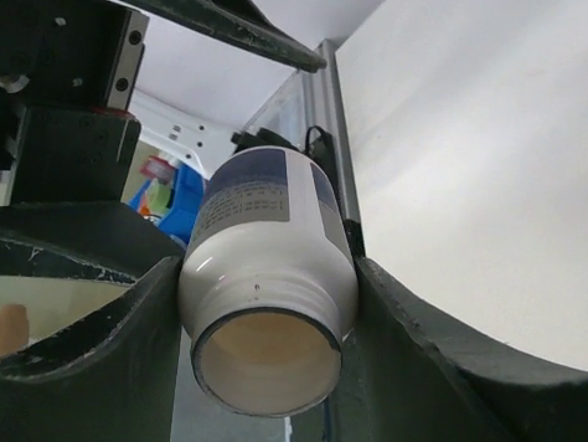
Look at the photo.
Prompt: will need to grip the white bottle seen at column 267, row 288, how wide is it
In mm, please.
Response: Best guess: 45 mm.

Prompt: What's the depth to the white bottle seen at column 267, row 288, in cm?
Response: Maybe 10.9 cm.

